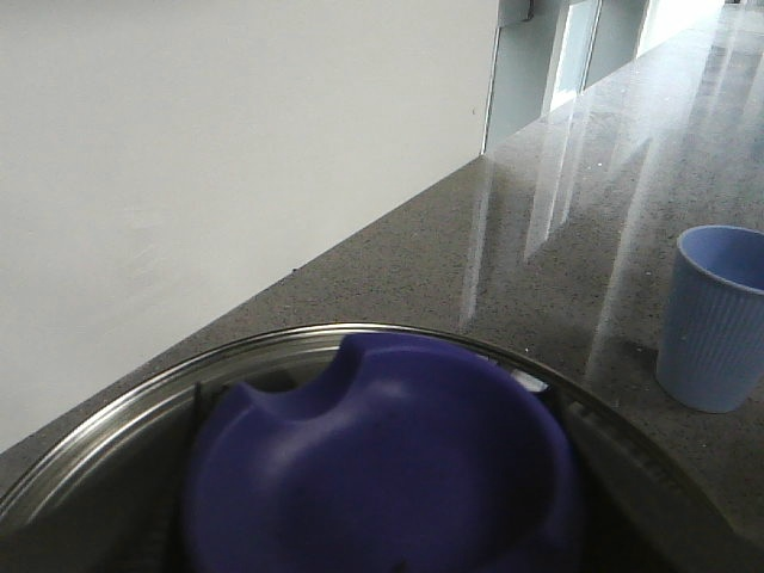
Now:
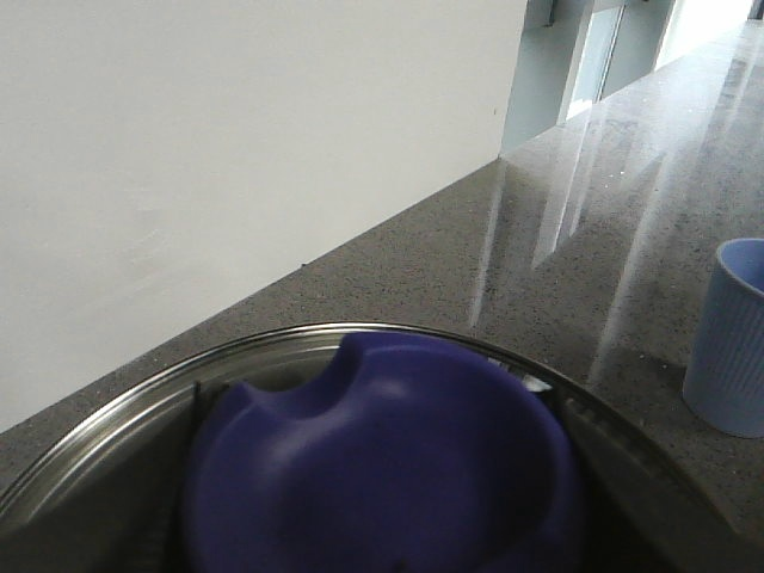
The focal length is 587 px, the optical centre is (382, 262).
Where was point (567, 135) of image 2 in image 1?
[547, 130]
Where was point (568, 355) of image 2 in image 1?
[548, 343]
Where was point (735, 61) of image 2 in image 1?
[714, 47]
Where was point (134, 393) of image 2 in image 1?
[135, 394]
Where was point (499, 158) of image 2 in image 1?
[480, 155]
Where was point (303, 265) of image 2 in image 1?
[294, 270]
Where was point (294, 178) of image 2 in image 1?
[280, 188]
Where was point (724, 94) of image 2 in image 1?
[703, 82]
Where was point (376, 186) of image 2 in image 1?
[361, 191]
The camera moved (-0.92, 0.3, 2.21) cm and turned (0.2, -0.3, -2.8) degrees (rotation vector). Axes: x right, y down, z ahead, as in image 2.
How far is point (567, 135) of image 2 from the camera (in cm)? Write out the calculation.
Match in image 1: (547, 130)
Lens distortion: small
Corrected for the turn = (547, 130) rotated by (-0.2, 0.3, 2.8) degrees = (556, 140)
Parallax in x = 556 - 567 = -11 px
Pixels from centre = 556 - 382 = 174 px
Depth = (focal length * move right - pixels from centre * move ahead) / parallax = (587 * (-0.92) - 174 * 2.21) / (-11) = (-540.04 - 384.54) / (-11) = -924.58 / (-11) = 84.1 cm
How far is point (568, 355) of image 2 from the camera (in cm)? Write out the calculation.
Match in image 1: (548, 343)
Lens distortion: small
Corrected for the turn = (548, 343) rotated by (-0.2, 0.3, 2.8) degrees = (547, 353)
Parallax in x = 547 - 568 = -21 px
Pixels from centre = 547 - 382 = 165 px
Depth = (focal length * move right - pixels from centre * move ahead) / parallax = (587 * (-0.92) - 165 * 2.21) / (-21) = (-540.04 - 364.65) / (-21) = -904.69 / (-21) = 43.1 cm
